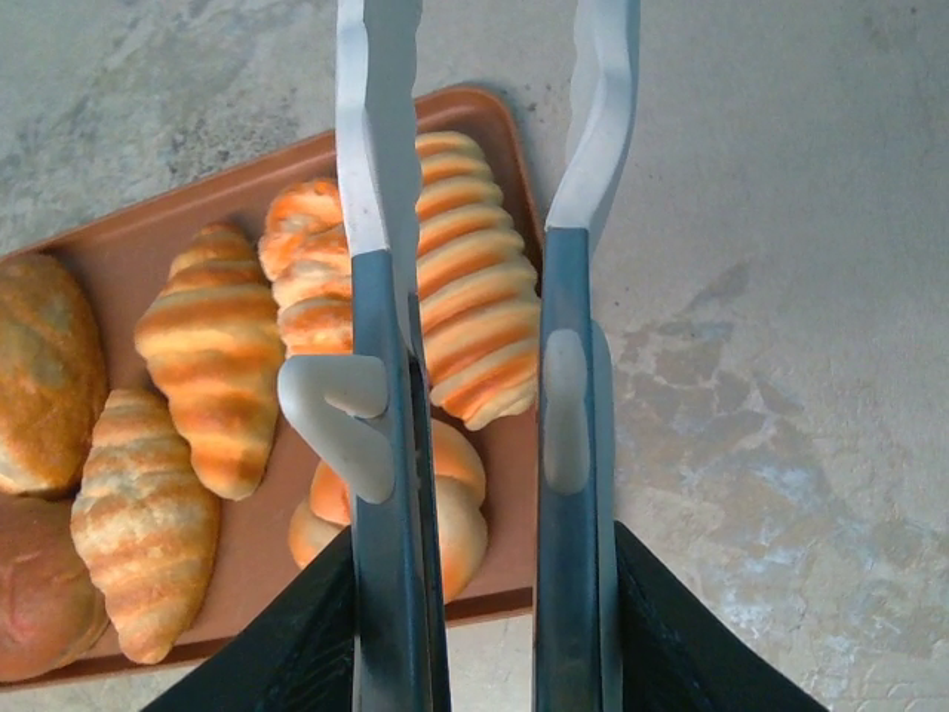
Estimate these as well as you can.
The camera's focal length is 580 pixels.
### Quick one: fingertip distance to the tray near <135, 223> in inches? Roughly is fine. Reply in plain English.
Distance from the fingertips to the tray near <135, 223>: 15 inches.

